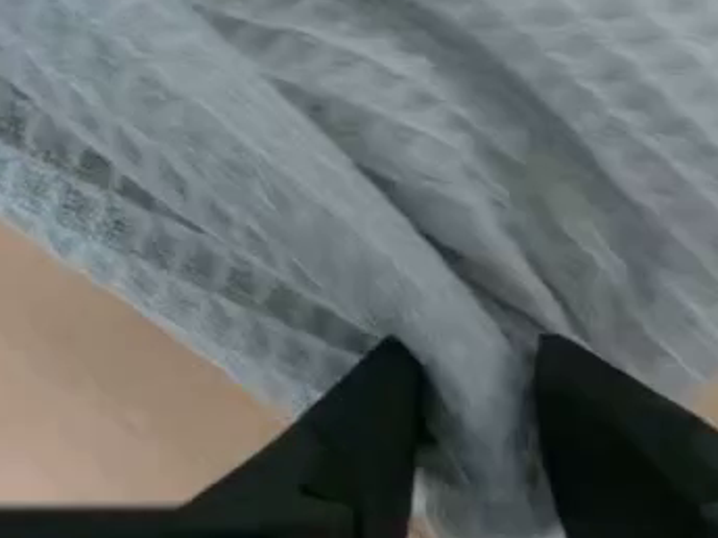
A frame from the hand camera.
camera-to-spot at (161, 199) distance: 118 millimeters
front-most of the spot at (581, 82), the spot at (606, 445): the spot at (606, 445)
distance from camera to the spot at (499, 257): 112 millimeters
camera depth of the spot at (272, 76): 113 millimeters
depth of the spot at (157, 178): 117 millimeters
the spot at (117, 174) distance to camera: 119 millimeters
